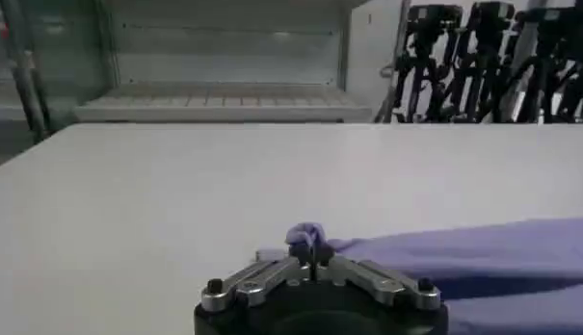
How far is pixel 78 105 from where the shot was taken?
0.955 meters

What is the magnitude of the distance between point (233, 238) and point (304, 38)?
116.0cm

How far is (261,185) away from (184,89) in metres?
0.914

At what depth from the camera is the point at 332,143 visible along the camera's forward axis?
21.48 inches

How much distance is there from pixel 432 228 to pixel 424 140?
0.305 meters

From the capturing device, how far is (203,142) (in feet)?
1.715

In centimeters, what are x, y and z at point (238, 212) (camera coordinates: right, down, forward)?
(-5.7, 4.8, 33.8)

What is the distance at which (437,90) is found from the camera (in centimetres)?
109.1

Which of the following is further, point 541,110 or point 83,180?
point 541,110

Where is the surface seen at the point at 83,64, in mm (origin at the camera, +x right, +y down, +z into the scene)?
(-665, -327, 1011)

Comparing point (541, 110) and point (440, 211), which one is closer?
point (440, 211)

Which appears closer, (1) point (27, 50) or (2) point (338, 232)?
(2) point (338, 232)

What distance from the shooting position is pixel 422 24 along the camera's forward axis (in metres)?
1.133

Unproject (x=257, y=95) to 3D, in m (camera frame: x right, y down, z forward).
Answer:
(-0.122, -0.259, 1.155)

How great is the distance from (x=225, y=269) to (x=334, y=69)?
123.1 cm

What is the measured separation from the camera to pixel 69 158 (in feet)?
1.452

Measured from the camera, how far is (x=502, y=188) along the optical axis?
0.415m

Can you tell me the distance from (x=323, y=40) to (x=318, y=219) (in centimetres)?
113.2

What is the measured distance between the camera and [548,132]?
673 millimetres

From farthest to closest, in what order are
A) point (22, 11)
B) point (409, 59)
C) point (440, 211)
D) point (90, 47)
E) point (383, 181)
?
point (409, 59) → point (90, 47) → point (22, 11) → point (383, 181) → point (440, 211)

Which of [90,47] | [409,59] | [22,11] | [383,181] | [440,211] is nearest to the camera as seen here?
[440,211]

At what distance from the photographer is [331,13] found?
4.176 ft

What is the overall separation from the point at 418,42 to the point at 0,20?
3.979 ft
